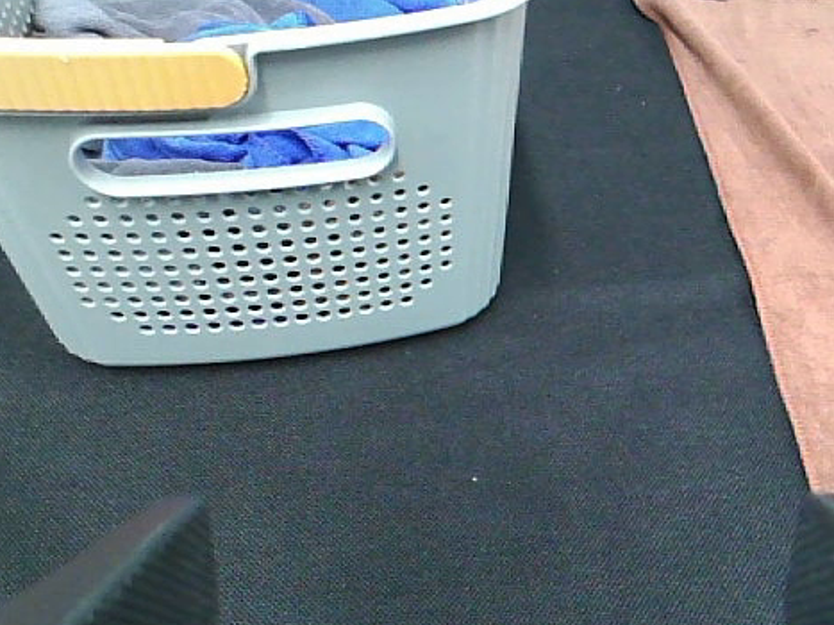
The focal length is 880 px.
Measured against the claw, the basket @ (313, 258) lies left.
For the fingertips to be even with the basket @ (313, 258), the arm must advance 11.4 inches.
